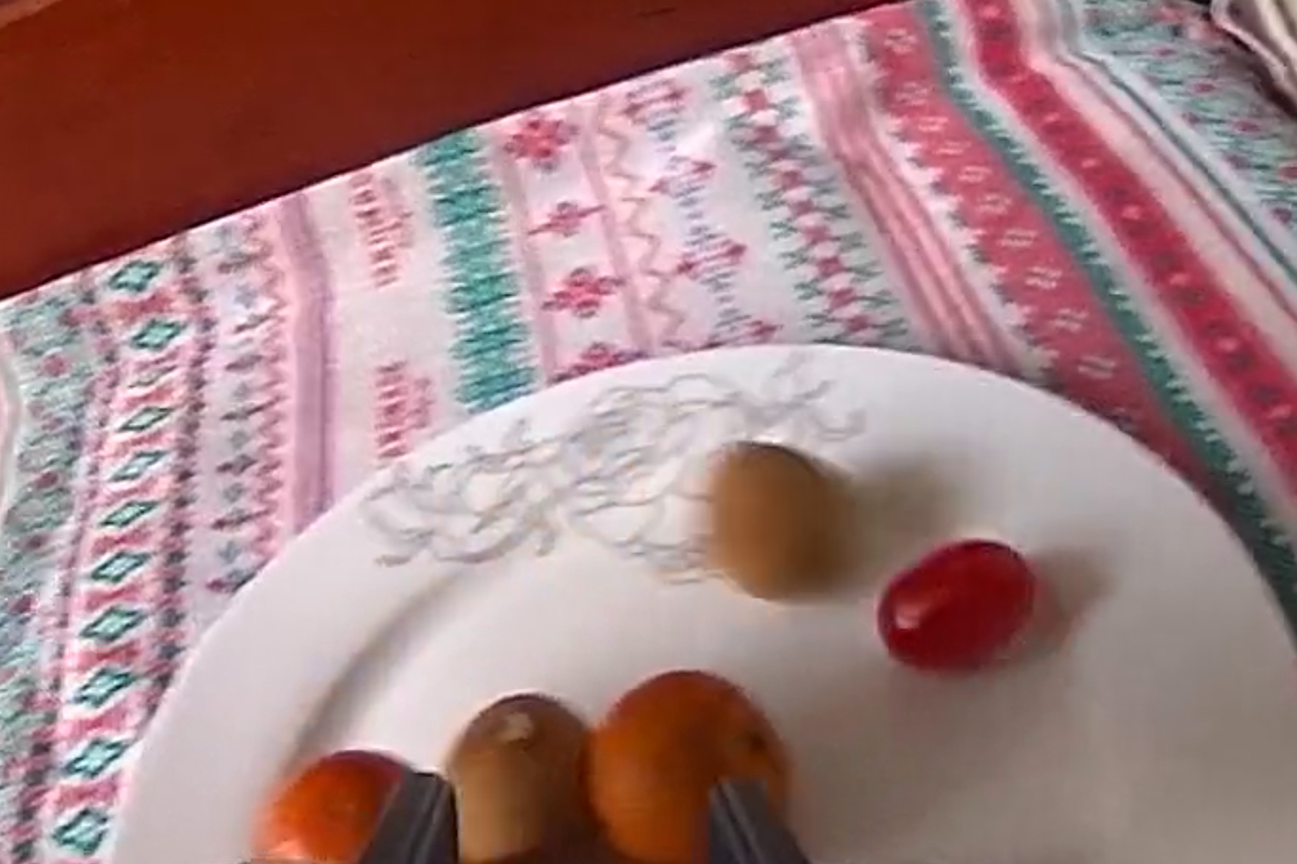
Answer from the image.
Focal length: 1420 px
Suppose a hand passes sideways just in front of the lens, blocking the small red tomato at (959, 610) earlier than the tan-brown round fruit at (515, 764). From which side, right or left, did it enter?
Right
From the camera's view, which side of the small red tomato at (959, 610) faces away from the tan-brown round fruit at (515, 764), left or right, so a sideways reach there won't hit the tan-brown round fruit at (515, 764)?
Right
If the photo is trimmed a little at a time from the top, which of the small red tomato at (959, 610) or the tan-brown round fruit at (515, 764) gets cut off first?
The small red tomato
